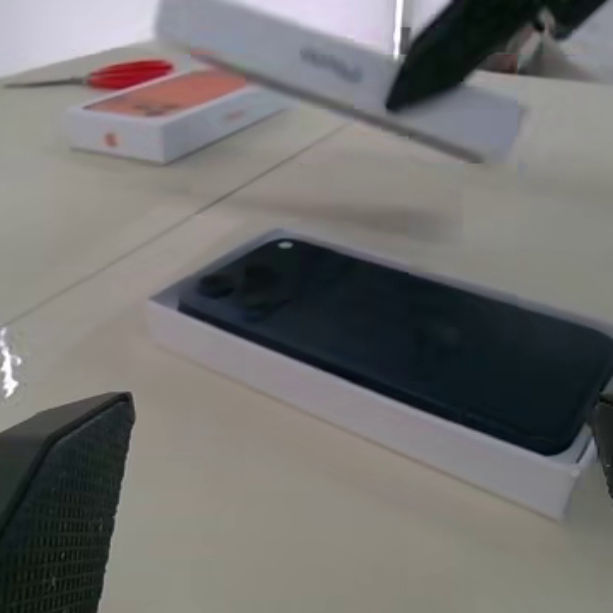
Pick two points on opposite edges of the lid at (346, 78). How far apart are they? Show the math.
Real span ≈ 16.9 cm
Endpoints: (156, 11), (514, 138)
Span in the image = √((514 - 156)² + (138 - 11)²) = 380 px
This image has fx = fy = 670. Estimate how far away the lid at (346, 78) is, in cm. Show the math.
Distance = focal length · real span / span in the image = 670 · 16.9 / 380 = 29.8 cm
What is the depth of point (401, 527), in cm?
19.6
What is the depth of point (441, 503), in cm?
20.4
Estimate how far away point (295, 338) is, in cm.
24.9
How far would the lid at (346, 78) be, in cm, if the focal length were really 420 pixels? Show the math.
Distance = focal length · real span / span in the image = 420 · 16.9 / 380 = 18.7 cm
